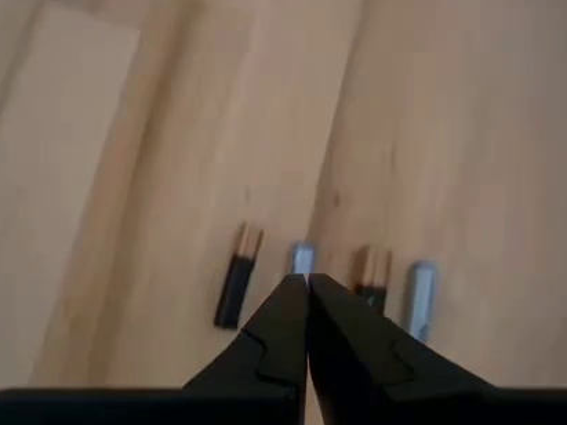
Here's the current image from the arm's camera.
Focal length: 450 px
**Report the depth value at the point at (362, 129).
a. 46 cm
b. 21 cm
c. 100 cm**
b

**Please report the distance between the lens and the point at (42, 42).
a. 5 cm
b. 8 cm
c. 12 cm
d. 18 cm**
d

**distance the point at (439, 87) and the point at (253, 367)
a. 19 cm
b. 9 cm**
a

